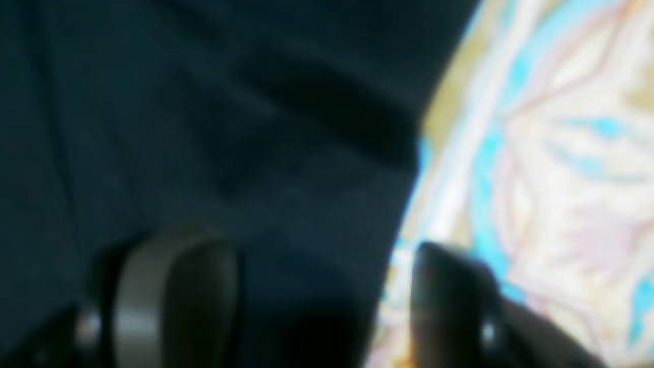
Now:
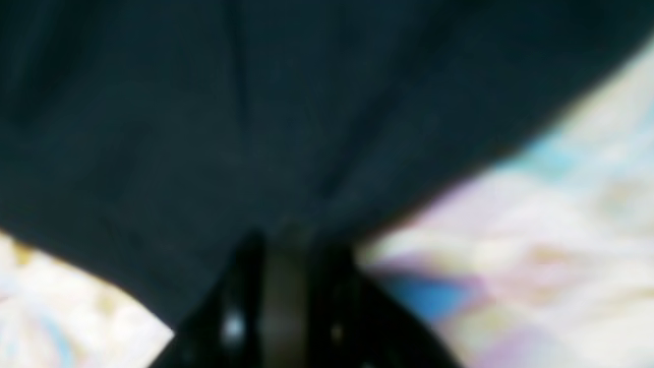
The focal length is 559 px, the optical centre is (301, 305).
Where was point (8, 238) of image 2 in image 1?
out of view
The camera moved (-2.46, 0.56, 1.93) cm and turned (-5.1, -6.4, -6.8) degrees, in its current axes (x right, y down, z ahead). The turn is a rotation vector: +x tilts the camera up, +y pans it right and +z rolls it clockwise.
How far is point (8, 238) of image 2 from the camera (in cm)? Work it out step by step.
Same point in image 1: out of view, so can't triangulate
Estimated depth ≈ 16.3 cm
